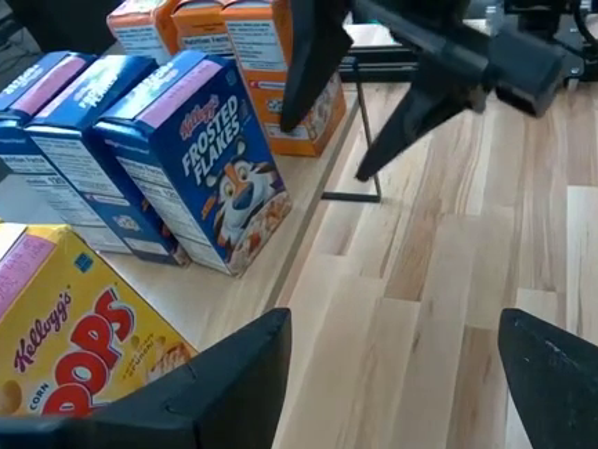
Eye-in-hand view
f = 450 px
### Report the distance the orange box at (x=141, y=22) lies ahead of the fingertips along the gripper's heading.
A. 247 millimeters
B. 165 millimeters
A

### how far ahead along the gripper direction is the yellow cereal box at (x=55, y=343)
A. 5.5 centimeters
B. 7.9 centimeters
A

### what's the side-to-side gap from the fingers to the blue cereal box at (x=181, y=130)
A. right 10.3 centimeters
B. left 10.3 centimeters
B

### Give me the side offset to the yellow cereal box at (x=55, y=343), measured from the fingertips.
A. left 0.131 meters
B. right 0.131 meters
A

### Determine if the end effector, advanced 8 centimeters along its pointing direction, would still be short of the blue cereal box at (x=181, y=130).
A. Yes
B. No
A

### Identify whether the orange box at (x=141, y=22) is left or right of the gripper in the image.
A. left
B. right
A

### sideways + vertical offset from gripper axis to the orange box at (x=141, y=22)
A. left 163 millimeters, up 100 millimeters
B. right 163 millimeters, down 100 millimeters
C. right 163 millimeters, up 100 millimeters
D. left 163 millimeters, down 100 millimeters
A

